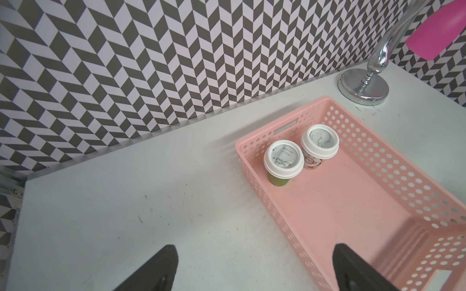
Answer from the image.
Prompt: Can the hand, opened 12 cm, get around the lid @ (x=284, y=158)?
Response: Yes

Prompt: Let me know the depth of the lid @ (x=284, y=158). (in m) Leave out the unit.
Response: 0.301

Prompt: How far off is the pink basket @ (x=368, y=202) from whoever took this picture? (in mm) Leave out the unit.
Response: 336

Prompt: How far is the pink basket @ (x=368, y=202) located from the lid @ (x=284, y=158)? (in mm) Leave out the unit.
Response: 202

